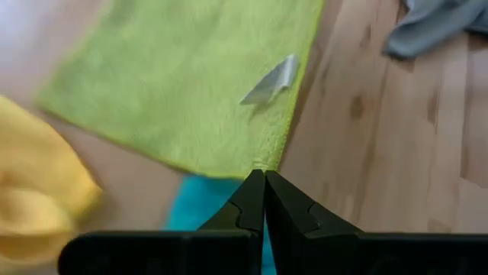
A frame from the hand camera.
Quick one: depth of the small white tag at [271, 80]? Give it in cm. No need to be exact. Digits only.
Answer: 27
